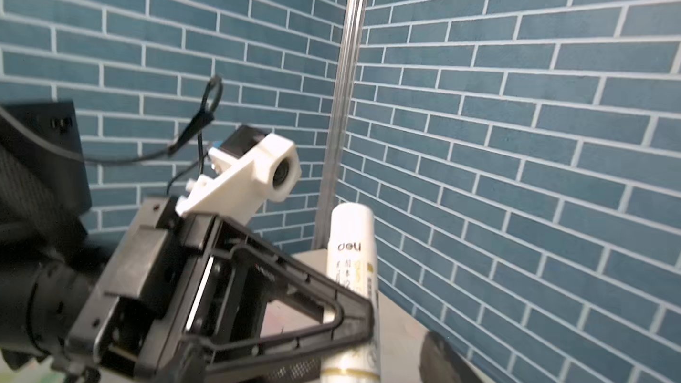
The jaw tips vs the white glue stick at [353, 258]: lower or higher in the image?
Lower.
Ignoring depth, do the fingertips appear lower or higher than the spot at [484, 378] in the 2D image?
Higher.
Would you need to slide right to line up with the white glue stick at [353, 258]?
Yes.
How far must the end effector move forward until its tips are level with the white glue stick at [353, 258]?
2.3 in.
